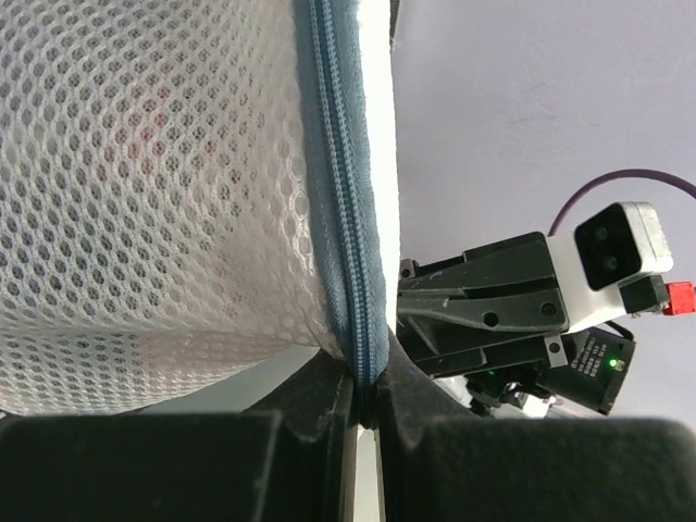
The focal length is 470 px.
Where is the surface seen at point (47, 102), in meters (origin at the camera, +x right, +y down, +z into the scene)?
(-0.061, -0.032, 0.098)

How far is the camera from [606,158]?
1.969 feet

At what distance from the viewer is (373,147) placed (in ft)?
0.28

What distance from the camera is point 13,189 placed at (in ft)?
0.33

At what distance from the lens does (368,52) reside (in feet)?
0.28

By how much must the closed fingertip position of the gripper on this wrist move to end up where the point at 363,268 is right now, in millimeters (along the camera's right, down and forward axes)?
(-2, -18, -61)

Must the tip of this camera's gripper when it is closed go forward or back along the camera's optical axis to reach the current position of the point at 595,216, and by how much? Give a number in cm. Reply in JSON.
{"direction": "forward", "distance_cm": 11.2}

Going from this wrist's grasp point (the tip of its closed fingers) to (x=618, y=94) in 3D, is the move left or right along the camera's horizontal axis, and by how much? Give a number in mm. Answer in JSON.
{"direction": "right", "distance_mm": 330}

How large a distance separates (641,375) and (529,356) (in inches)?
22.06

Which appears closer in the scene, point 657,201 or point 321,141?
point 321,141

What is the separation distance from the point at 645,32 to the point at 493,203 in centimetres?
28.4

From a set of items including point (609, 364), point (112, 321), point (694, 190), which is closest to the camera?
point (112, 321)

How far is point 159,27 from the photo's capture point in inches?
3.87

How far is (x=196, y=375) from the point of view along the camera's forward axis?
12.8cm

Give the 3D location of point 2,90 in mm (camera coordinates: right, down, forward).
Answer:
(-71, -35, 100)

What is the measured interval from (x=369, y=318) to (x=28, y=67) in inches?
3.36

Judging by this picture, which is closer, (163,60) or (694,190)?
(163,60)

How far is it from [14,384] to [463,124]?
0.66 m

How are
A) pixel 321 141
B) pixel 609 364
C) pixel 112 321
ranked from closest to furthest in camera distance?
pixel 321 141, pixel 112 321, pixel 609 364

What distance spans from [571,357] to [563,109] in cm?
41.8

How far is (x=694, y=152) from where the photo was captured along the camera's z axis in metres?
0.55

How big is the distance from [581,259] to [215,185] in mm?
242

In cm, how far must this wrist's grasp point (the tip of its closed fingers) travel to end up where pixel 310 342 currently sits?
4.8

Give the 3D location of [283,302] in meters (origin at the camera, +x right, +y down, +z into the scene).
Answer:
(-0.014, 0.009, 0.100)

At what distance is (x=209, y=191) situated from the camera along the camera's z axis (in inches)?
3.86

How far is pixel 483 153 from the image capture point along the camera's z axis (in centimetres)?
68.6
